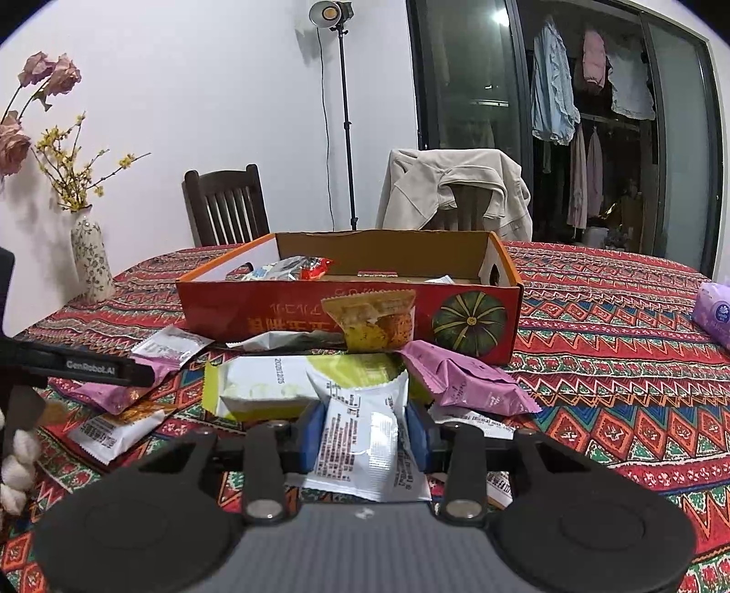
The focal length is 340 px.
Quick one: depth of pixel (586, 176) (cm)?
Approx. 236.1 centimetres
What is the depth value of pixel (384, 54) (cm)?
Approx. 146.8 centimetres
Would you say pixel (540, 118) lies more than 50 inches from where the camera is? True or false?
True
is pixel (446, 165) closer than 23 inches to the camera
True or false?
False
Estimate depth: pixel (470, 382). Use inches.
Approx. 7.8 inches
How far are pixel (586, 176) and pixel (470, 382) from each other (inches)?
Approx. 126.9 inches
